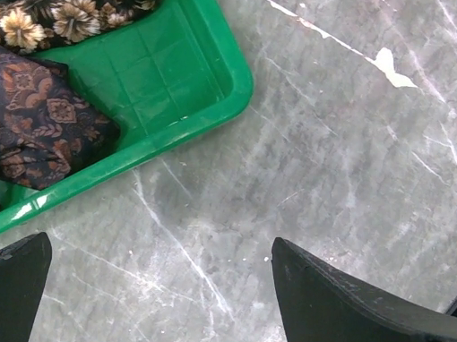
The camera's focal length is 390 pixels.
Q: camera to the dark green compartment tray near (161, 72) distance pls
No need to be exact.
A: approx. 11 inches
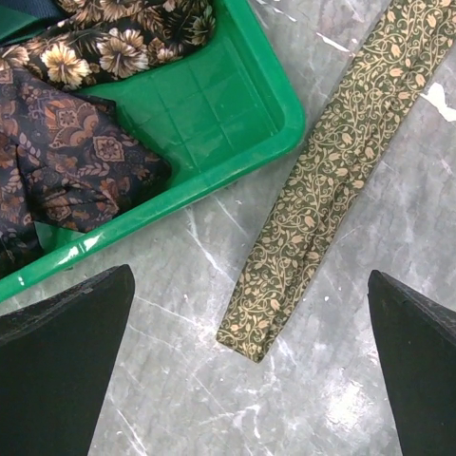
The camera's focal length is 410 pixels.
Q: camera to the dark green compartment tray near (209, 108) distance pls
No need to be exact.
A: approx. 11 inches
